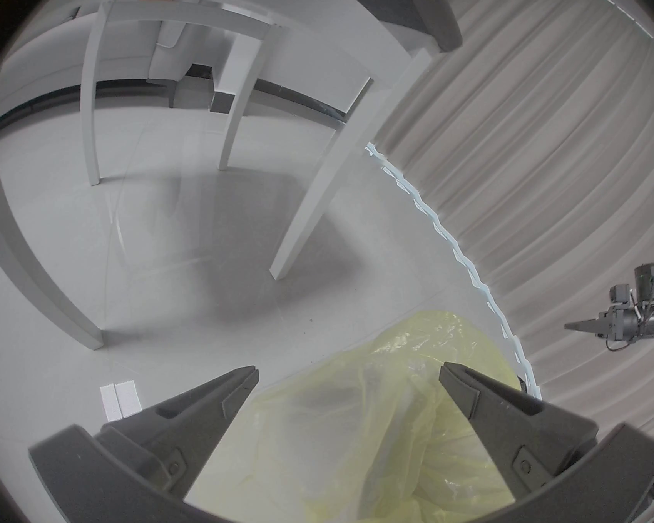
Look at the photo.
**Question:** The spot at pixel (517, 351) vs the spot at pixel (413, 100): is the first one farther from the camera?
**Answer:** No.

**Question:** Guess how far the spot at pixel (292, 106) is from the lens. Give it in m. No need to be exact. Digits only.
**Answer:** 1.30

**Question:** Depth reading at the spot at pixel (281, 105) (m)? No need to be exact. Digits only.
**Answer:** 1.18

**Question:** What's the distance between the spot at pixel (517, 351) and the spot at pixel (455, 268) (m)? No need to be exact. Digits only.
**Answer:** 0.69

**Question:** What's the as-the-crow-flies distance from the spot at pixel (413, 100) to the spot at pixel (281, 105) (m)? No need to be exact. Digits only.
**Answer:** 0.95

**Question:** What's the distance to the spot at pixel (332, 253) from the camera position (m)? No need to be exact. Digits only.
**Answer:** 0.52

